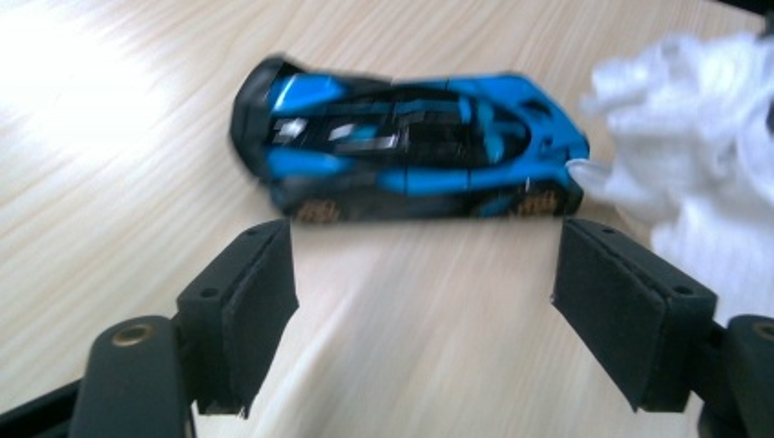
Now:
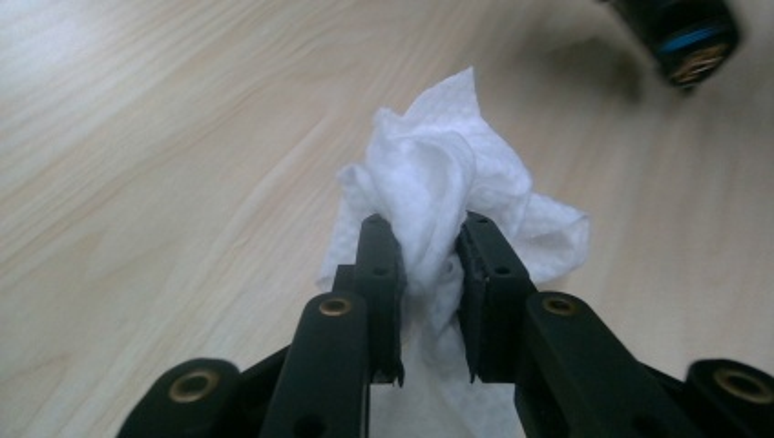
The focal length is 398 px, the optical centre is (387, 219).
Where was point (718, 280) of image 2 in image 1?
out of view
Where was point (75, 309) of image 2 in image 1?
out of view
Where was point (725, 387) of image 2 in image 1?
on the gripper
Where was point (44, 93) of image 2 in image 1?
[69, 288]
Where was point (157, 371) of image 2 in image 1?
out of view
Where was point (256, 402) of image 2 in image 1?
on the gripper
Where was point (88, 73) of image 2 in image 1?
[112, 260]
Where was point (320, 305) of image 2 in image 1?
on the gripper
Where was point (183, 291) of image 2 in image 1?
out of view
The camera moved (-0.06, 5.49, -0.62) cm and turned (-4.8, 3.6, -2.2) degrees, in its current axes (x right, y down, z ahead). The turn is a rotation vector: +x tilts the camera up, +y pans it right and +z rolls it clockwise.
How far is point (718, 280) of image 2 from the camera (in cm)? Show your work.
Match in image 1: out of view, so can't triangulate
Depth by eye ≈ 15.1 cm
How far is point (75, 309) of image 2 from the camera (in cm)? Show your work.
Match in image 1: out of view, so can't triangulate
Depth by eye ≈ 11.4 cm
